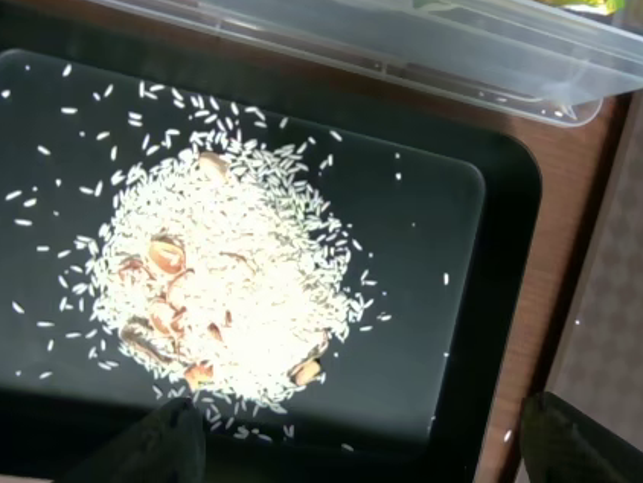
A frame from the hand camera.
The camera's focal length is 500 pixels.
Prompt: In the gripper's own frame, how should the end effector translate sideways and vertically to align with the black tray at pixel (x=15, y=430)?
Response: left by 16.0 centimetres, down by 10.7 centimetres

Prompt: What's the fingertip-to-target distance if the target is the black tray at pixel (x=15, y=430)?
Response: 21.6 centimetres

